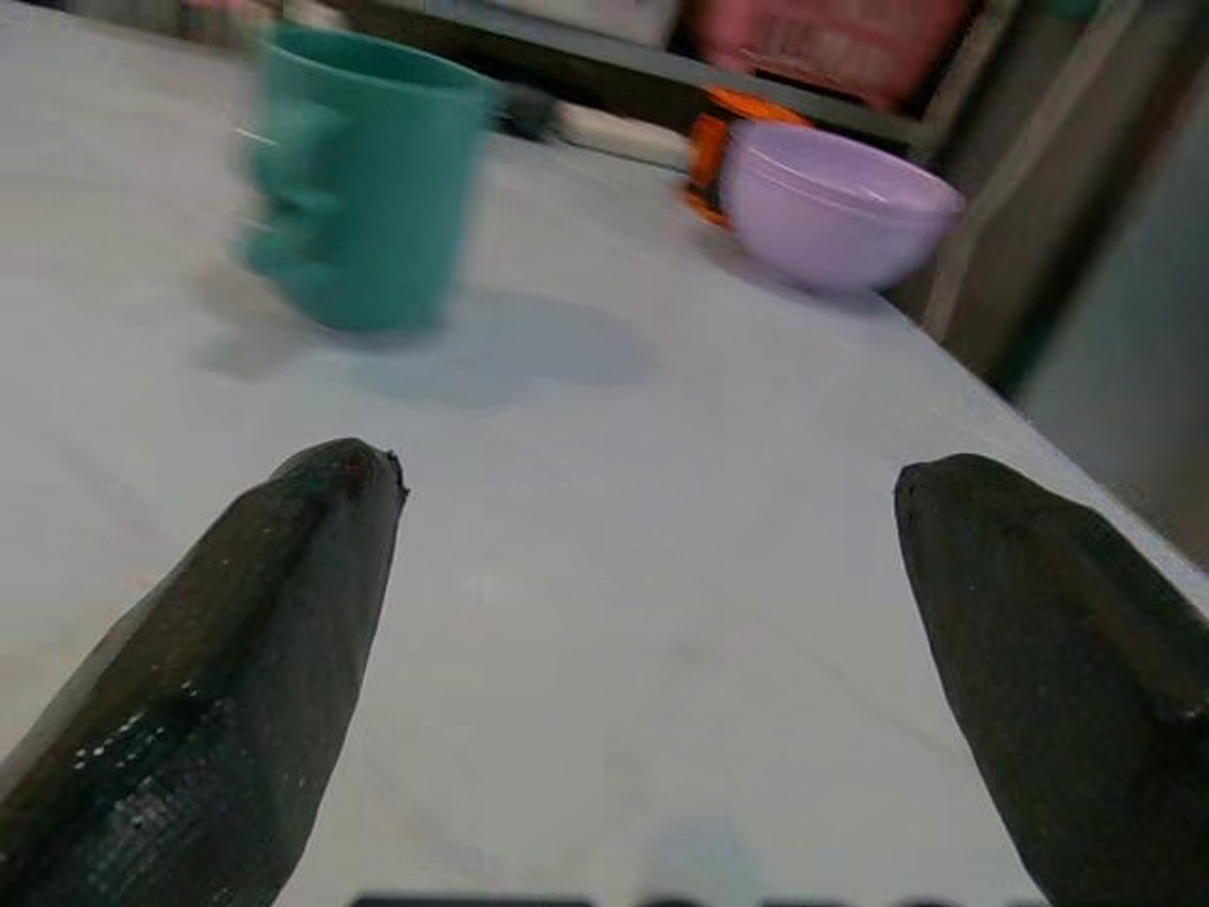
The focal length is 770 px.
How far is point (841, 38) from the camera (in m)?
0.742
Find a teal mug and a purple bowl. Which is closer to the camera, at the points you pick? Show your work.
Teal mug: pixel (363, 142), depth ≈ 24.9 cm
Purple bowl: pixel (834, 237), depth ≈ 46.5 cm
Depths: 24.9 < 46.5
Closer: teal mug
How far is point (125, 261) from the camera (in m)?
0.304
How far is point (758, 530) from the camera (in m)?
0.255
